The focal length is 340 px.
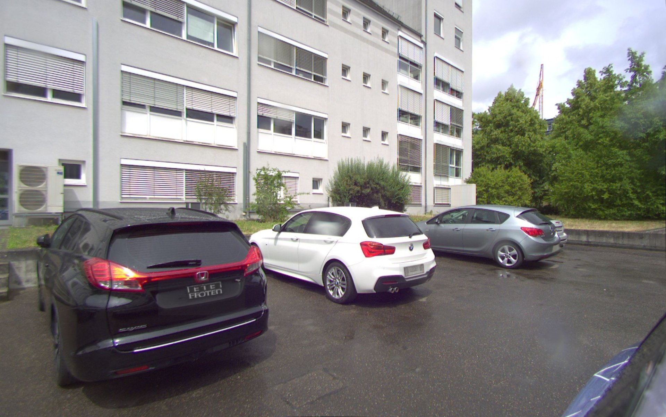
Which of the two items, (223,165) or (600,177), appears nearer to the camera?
(223,165)

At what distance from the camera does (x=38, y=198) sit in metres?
9.79

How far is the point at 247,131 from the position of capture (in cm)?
1470

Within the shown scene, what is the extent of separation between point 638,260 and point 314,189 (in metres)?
12.5

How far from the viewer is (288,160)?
16.3 meters

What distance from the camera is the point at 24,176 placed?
960 cm

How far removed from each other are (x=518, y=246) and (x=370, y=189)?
614cm

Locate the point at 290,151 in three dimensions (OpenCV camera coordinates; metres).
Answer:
(-1.82, -2.44, 16.55)

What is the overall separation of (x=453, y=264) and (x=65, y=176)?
11.8 metres

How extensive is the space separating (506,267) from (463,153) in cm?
2143

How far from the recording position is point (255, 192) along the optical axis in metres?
12.5

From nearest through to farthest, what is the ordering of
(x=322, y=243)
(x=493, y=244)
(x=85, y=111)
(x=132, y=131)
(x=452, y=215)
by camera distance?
(x=322, y=243), (x=493, y=244), (x=452, y=215), (x=85, y=111), (x=132, y=131)

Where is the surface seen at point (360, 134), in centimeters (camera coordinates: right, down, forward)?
(183, -383, 1962)

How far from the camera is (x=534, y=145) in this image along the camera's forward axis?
108ft

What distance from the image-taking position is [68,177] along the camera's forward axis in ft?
35.6

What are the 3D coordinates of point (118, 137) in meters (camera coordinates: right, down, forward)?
(-7.06, -2.16, 11.60)

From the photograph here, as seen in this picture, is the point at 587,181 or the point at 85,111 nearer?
the point at 85,111

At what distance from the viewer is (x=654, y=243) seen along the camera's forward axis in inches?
404

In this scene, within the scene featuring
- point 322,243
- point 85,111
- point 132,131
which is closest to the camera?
point 322,243

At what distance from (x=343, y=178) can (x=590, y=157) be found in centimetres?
1444

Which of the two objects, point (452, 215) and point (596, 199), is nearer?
point (452, 215)

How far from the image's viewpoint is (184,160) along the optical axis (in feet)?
42.9

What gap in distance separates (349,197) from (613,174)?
14.0m
